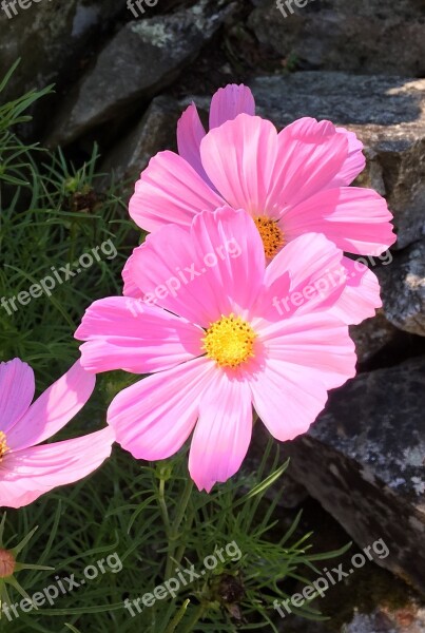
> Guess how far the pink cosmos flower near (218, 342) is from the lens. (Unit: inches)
14.1 inches
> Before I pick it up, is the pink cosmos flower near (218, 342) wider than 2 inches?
yes
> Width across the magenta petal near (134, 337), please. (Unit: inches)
0.7 inches
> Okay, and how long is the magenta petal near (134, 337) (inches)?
1.3 inches
